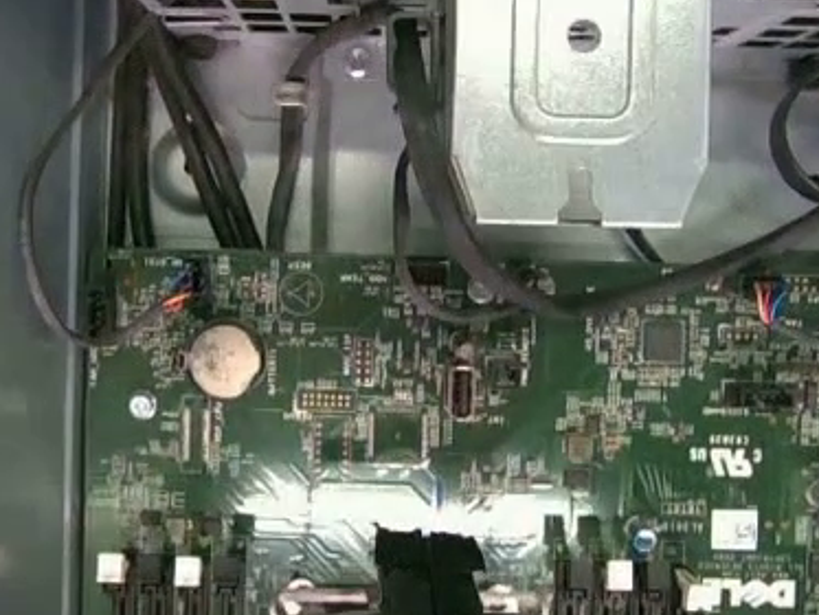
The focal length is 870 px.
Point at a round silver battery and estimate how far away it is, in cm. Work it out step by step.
Position in the image: (220, 352)
Edges: (198, 386), (253, 330)
Size in the image = √((253 − 198)² + (386 − 330)²) = 78 px
Real size ≈ 2.2 cm
Distance = focal length × real size / size in the image = 870 × 2.2 / 78 = 24.5 cm
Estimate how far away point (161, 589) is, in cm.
24.0
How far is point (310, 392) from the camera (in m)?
0.247
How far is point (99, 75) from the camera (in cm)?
22.5
